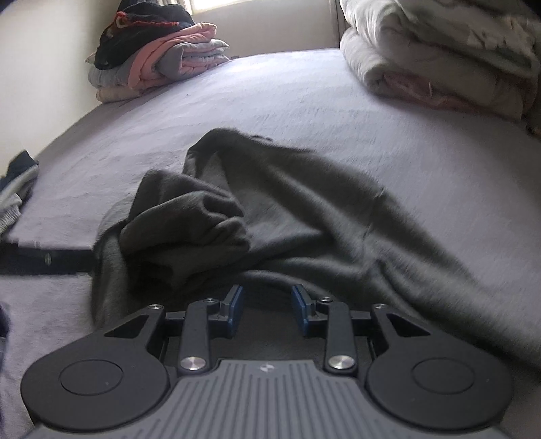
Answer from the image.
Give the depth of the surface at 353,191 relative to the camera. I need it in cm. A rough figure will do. Roughly 23 centimeters
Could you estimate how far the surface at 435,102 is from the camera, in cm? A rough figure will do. Roughly 41 centimeters
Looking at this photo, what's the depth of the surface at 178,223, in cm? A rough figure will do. Roughly 17 centimeters
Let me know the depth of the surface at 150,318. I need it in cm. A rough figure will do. Roughly 8 centimeters
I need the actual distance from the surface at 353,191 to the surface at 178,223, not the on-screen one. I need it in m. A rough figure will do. Roughly 0.16 meters
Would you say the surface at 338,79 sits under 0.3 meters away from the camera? No
